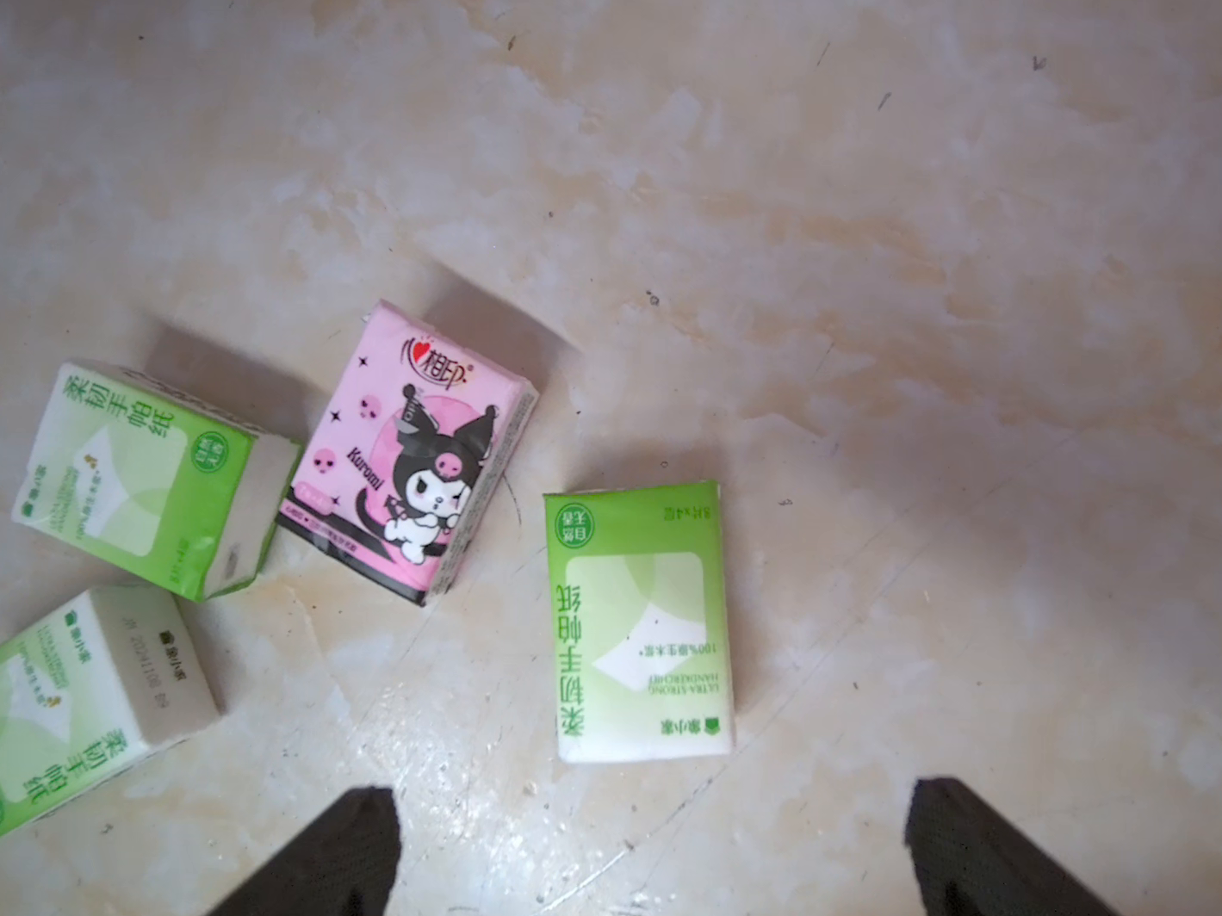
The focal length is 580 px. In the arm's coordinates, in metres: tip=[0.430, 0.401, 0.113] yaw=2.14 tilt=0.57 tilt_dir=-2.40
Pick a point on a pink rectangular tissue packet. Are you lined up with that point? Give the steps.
Pink rectangular tissue packet: pixel (408, 453)
Where the gripper would land: (671, 723)
Offset right in the image ~ -0.078 m
Offset up in the image ~ 0.070 m
Image right, in the arm's axes = (cos(yaw), sin(yaw)) = (cos(2.14), sin(2.14)) = (-0.539, 0.842)
Image up, in the arm's axes = (-sin(yaw), cos(yaw)) = (-0.842, -0.539)
Move = offset right * image right + offset up * image up = -0.078 * (-0.539, 0.842) + 0.070 * (-0.842, -0.539) = (-0.017, -0.103) m
New position = tip + move = (0.430, 0.401) + (-0.017, -0.103) = (0.413, 0.298) m
Distance to move = sqrt((-0.017)**2 + (-0.103)**2) = 0.104 m
Lined up (within 0.02 m)? 0.104 >= 0.02, so no
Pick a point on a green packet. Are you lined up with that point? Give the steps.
Green packet: pixel (643, 668)
Where the gripper would land: (671, 723)
Offset right in the image ~ -0.008 m
Offset up in the image ~ 0.013 m
Image right, in the arm's axes = (cos(yaw), sin(yaw)) = (cos(2.14), sin(2.14)) = (-0.539, 0.842)
Image up, in the arm's axes = (-sin(yaw), cos(yaw)) = (-0.842, -0.539)
Move = offset right * image right + offset up * image up = -0.008 * (-0.539, 0.842) + 0.013 * (-0.842, -0.539) = (-0.007, -0.014) m
New position = tip + move = (0.430, 0.401) + (-0.007, -0.014) = (0.423, 0.387) m
Distance to move = sqrt((-0.007)**2 + (-0.014)**2) = 0.016 m
Lined up (within 0.02 m)? 0.016 < 0.02, so yes
